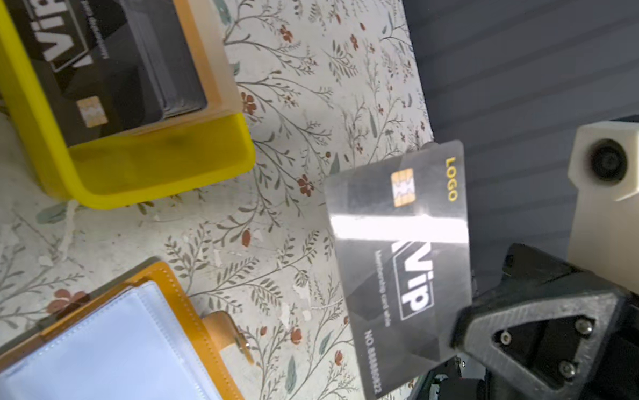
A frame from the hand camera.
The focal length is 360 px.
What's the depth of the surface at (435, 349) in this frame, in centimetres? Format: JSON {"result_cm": 13.9}
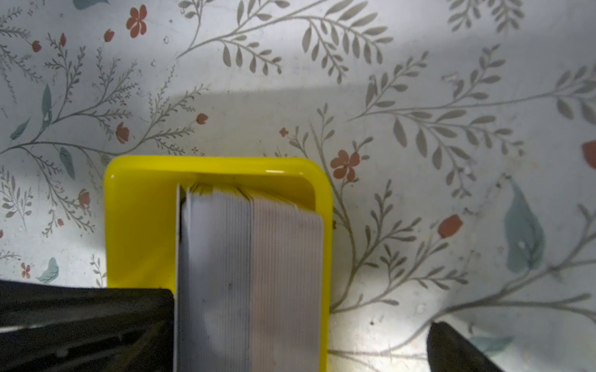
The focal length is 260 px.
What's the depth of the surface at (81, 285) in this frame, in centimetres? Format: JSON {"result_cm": 18.1}
